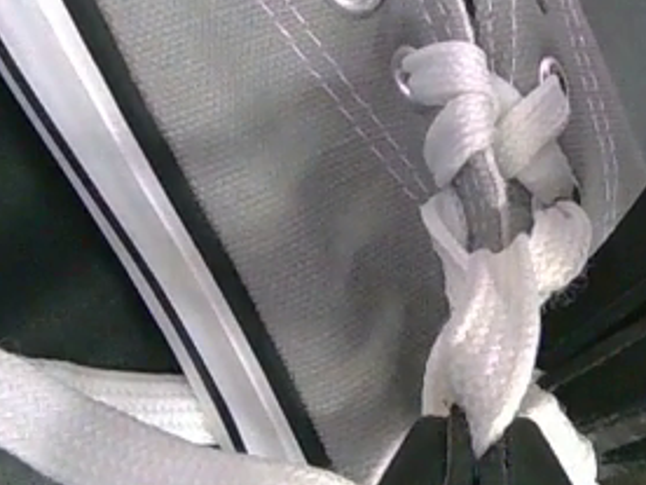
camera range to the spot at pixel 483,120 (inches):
4
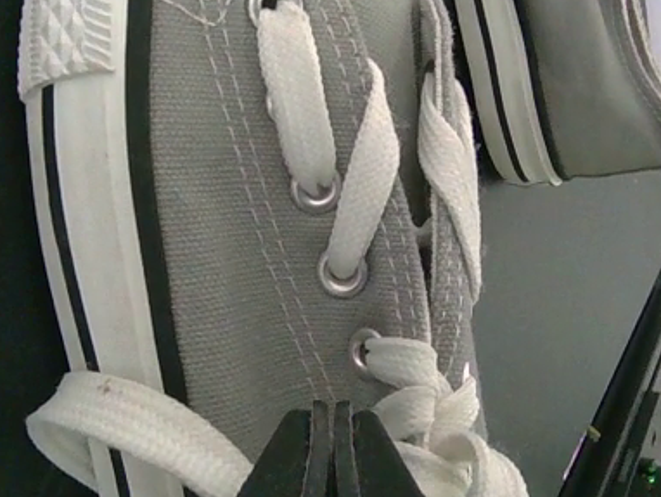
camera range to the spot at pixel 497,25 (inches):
10
